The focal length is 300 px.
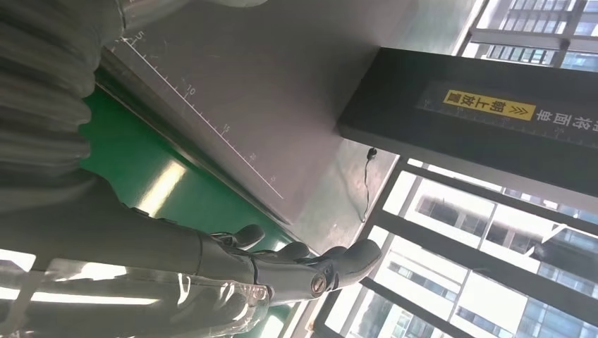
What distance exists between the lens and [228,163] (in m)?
0.267

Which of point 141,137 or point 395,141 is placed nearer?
point 141,137

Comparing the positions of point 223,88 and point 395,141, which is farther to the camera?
point 395,141

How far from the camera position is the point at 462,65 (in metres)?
0.360

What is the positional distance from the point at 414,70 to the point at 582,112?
173 millimetres

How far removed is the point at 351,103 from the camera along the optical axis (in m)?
0.395

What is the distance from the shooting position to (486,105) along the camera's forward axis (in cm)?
32.8

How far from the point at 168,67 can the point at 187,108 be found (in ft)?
0.101

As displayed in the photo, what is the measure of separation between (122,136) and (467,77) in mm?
362

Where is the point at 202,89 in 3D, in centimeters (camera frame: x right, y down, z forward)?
(-6.8, -6.0, 21.6)

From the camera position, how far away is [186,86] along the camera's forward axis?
0.206 metres

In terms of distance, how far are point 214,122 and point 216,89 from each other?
2.5 cm

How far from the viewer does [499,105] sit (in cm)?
32.2

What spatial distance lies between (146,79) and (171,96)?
0.019 metres

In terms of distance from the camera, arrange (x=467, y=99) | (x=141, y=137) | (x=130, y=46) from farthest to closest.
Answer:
(x=467, y=99), (x=141, y=137), (x=130, y=46)

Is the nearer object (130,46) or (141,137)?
(130,46)

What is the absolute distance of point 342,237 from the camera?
2.165 feet

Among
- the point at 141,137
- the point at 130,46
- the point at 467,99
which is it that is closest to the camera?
the point at 130,46

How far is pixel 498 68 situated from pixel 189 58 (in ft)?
1.094

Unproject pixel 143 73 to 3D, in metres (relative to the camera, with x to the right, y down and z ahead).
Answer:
(-0.093, -0.060, 0.181)

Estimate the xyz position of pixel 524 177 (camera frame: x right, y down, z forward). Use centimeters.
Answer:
(21.5, 0.5, 28.6)

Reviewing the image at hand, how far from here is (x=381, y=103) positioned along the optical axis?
0.378 metres

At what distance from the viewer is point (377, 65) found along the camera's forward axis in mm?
406
